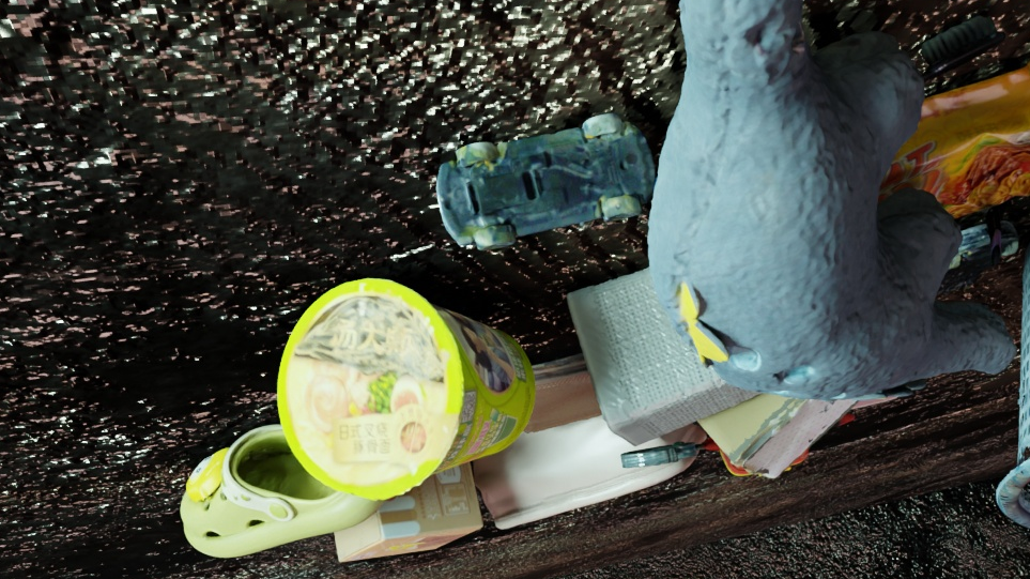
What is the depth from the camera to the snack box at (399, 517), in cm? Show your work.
Edge pixels: (337, 554), (477, 493)
Real size across the line of sight ≈ 12.4 cm
Size in the image = √((477 − 337)² + (554 − 493)²) = 153 px
Focal length ≈ 980 px
Depth = focal length × real size ÷ size in the image = 980 × 12.4 ÷ 153 = 79.4 cm
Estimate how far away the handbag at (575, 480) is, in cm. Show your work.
Edge pixels: (479, 492), (699, 427)
Real size across the line of sight ≈ 21.5 cm
Size in the image = √((699 − 479)² + (492 − 427)²) = 229 px
Depth = focal length × real size ÷ size in the image = 980 × 21.5 ÷ 229 = 92.0 cm
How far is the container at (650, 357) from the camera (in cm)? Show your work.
Edge pixels: (623, 276), (686, 426)
Real size across the line of sight ≈ 9.9 cm
Size in the image = √((686 − 623)² + (426 − 276)²) = 163 px
Depth = focal length × real size ÷ size in the image = 980 × 9.9 ÷ 163 = 59.5 cm
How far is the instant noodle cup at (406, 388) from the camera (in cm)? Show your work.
Edge pixels: (276, 388), (536, 388)
Real size across the line of sight ≈ 14.5 cm
Size in the image = 536 − 276 = 260 px
Depth = focal length × real size ÷ size in the image = 980 × 14.5 ÷ 260 = 54.7 cm
